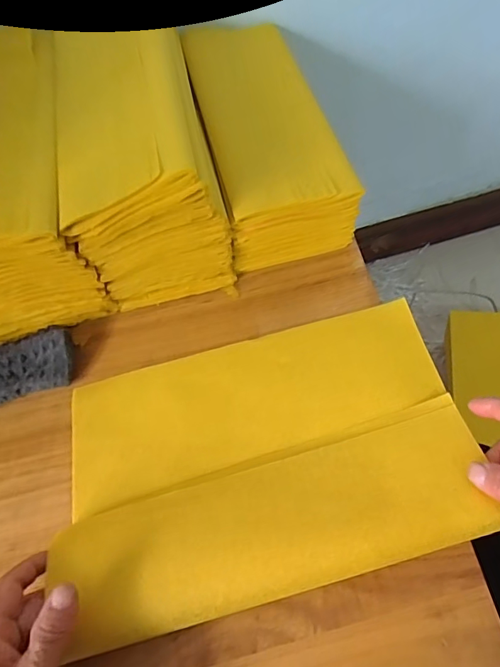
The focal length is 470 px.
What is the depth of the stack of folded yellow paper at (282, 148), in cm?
51.2
